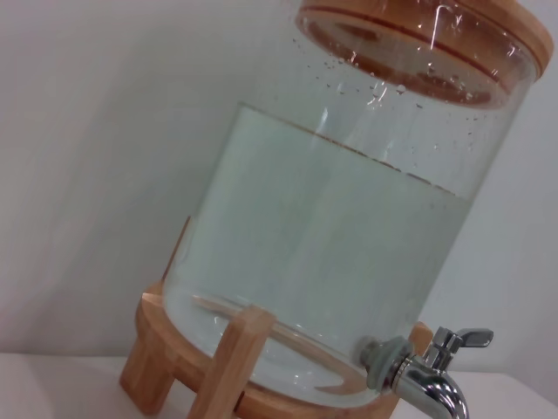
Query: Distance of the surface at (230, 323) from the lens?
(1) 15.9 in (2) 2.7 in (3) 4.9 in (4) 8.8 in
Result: 4
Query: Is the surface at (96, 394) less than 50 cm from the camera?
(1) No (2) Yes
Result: 2
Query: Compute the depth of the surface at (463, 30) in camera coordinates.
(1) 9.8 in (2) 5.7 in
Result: 1
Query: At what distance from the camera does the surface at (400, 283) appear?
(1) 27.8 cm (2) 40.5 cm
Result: 1
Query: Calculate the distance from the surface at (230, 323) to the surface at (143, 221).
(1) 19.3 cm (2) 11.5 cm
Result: 1
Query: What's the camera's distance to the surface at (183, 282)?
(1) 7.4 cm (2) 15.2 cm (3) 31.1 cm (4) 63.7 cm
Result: 3
